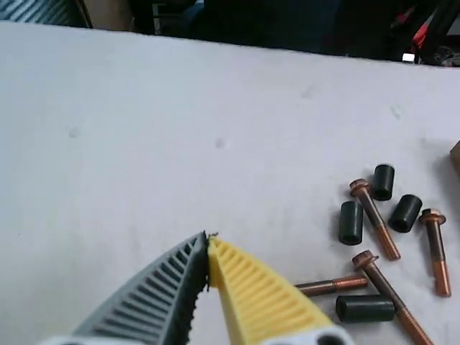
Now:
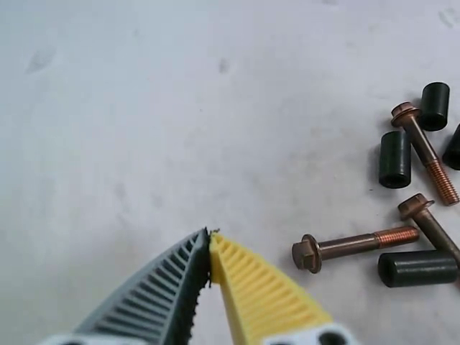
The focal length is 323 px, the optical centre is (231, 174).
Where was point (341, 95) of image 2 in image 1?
[311, 169]
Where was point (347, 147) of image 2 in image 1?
[315, 211]
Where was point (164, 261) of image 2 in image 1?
on the gripper
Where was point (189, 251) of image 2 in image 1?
on the gripper
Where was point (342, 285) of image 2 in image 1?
hidden
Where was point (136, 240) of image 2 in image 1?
hidden
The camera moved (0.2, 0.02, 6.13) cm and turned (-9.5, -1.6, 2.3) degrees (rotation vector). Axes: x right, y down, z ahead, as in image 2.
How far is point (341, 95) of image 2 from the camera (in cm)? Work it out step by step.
In image 1: (311, 169)
Lens distortion: small
Corrected for the turn = (311, 169) rotated by (9.5, 1.6, -2.3) degrees = (321, 111)
Parallax in x = 321 - 341 = -20 px
Pixels from centre = 321 - 231 = 90 px
Depth = (focal length · move right - pixels from centre · move ahead) / parallax = (323 · 0.2 - 90 · 6.13) / (-20) = (64.6 - 551.7) / (-20) = -487.1 / (-20) = 24.4 cm
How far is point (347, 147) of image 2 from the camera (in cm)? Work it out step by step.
In image 1: (315, 211)
Lens distortion: small
Corrected for the turn = (315, 211) rotated by (9.5, 1.6, -2.3) degrees = (325, 154)
Parallax in x = 325 - 347 = -22 px
Pixels from centre = 325 - 231 = 94 px
Depth = (focal length · move right - pixels from centre · move ahead) / parallax = (323 · 0.2 - 94 · 6.13) / (-22) = (64.6 - 576.22) / (-22) = -511.62 / (-22) = 23.3 cm
